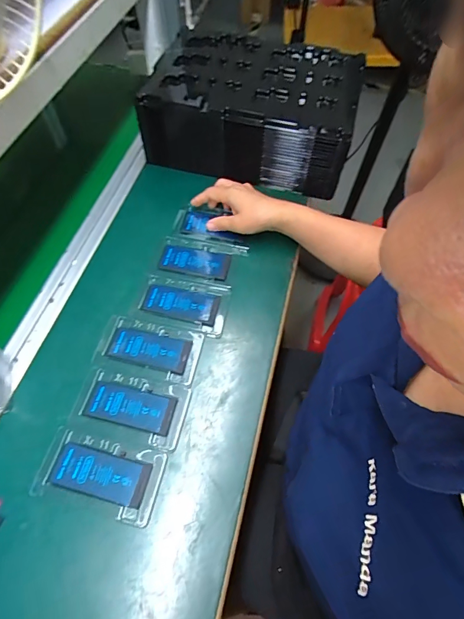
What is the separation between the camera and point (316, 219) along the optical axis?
51.9cm

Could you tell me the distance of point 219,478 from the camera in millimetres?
403

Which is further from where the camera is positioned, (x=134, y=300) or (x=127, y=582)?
(x=134, y=300)

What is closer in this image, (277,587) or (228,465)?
(228,465)

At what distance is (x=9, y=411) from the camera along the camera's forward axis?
43.1 cm

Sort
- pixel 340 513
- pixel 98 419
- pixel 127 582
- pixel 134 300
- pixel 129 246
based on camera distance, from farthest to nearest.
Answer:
pixel 129 246, pixel 134 300, pixel 98 419, pixel 127 582, pixel 340 513

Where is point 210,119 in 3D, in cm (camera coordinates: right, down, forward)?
(-3.2, -28.6, 55.0)

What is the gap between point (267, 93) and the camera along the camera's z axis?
0.568 m

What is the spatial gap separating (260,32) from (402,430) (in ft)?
9.227

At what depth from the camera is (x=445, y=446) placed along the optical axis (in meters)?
0.176

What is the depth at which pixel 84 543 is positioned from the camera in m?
0.372

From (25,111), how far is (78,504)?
0.458 m

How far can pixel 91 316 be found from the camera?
0.502m

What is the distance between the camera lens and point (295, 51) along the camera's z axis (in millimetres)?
626

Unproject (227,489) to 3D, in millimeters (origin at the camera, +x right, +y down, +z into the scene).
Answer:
(-5, 196, 397)

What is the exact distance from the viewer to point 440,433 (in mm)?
184

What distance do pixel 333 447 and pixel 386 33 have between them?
851 millimetres

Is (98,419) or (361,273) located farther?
(361,273)

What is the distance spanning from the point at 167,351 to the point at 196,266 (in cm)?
14.1

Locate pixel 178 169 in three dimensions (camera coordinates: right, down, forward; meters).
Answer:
(-0.094, -0.245, 0.642)

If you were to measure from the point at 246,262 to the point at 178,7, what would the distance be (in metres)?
0.505

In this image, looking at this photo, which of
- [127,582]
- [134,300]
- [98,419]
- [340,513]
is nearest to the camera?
[340,513]

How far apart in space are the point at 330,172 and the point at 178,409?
42.2 centimetres
